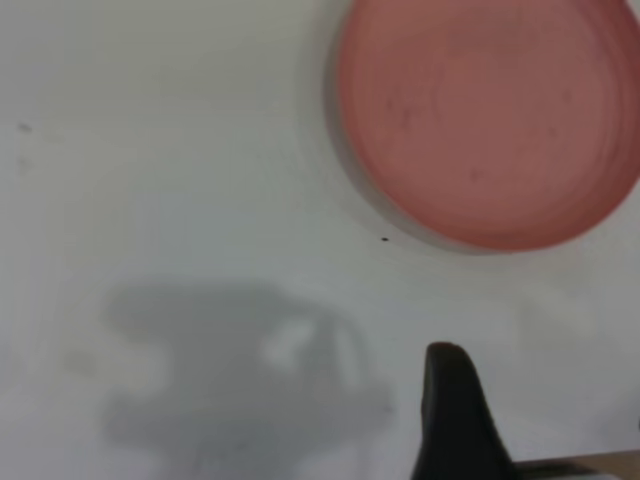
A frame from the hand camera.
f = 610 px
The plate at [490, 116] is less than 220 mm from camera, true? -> no
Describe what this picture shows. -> A round reddish-pink dish sits on a pale, slightly marked surface, with a dark gripper finger at the bottom and a soft shadow at the lower left.
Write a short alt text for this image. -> Reddish dish on a pale surface near a black gripper finger.
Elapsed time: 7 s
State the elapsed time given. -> 7 s
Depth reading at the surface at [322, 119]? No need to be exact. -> 365 mm
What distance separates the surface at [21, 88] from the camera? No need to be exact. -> 340 mm
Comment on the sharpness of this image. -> Slightly blurry and soft
